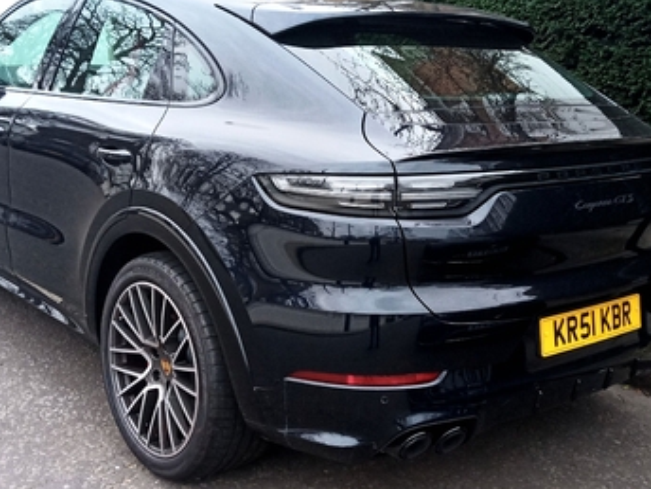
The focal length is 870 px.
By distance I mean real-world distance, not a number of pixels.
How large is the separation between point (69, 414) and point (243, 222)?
1.51 m

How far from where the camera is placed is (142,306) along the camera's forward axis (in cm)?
312

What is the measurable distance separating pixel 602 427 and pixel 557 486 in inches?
21.1

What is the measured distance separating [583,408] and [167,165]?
2.10 m

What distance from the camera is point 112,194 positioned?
3.15 meters

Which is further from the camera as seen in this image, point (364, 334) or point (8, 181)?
point (8, 181)

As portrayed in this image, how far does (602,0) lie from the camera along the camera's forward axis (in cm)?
633

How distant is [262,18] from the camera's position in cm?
304

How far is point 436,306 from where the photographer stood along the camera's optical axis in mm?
2501

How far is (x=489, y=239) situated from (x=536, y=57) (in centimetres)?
129

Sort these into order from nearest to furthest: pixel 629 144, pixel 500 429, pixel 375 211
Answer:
1. pixel 375 211
2. pixel 629 144
3. pixel 500 429

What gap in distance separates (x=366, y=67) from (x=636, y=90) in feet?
13.3

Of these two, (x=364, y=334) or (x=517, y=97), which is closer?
(x=364, y=334)

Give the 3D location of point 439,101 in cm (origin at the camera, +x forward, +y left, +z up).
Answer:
(283, -38, 47)

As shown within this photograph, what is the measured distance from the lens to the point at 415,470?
10.7ft

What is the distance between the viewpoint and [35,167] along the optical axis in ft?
11.9

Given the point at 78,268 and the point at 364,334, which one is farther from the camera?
the point at 78,268

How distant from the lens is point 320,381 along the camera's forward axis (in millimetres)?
2587

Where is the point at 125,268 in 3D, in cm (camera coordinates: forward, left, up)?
(317, 73, -9)

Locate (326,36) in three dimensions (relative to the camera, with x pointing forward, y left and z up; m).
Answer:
(3.02, 0.00, 0.73)

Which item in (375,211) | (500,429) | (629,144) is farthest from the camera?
(500,429)

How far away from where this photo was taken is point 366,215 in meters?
2.49

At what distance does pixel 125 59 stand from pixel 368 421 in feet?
5.77
